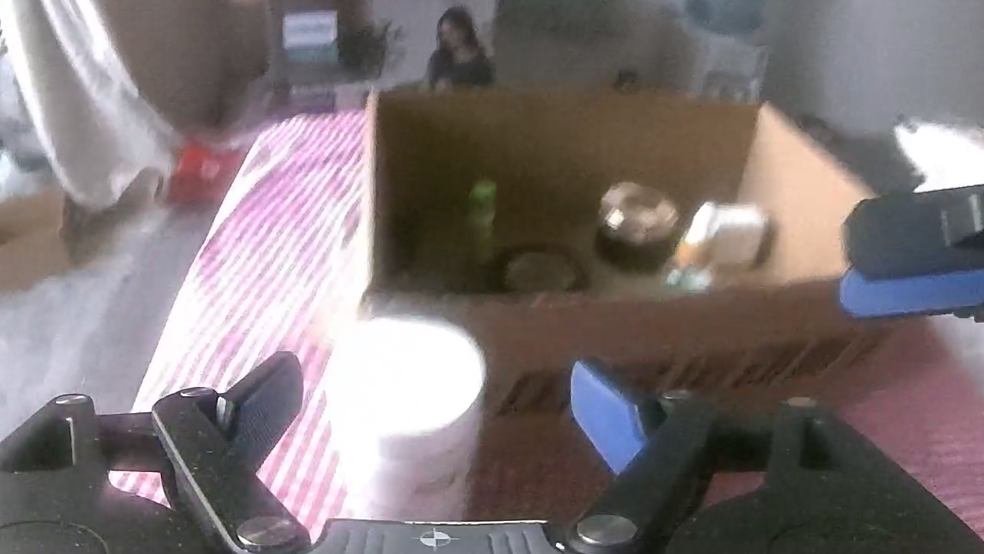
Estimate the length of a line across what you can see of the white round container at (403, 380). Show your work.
True span ≈ 4.8 cm
Opposite edges: (329, 417), (480, 420)
Span in pixels = sqrt((480 - 329)^2 + (420 - 417)^2) = 151 px
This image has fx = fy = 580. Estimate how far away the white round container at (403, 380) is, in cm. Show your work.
Depth = focal length * true span / span in pixels = 580 * 4.8 / 151 = 18.4 cm
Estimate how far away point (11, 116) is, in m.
1.17
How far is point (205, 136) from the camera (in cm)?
123.8
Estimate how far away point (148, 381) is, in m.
0.30
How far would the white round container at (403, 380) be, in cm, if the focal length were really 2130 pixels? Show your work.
Depth = focal length * true span / span in pixels = 2130 * 4.8 / 151 = 67.7 cm
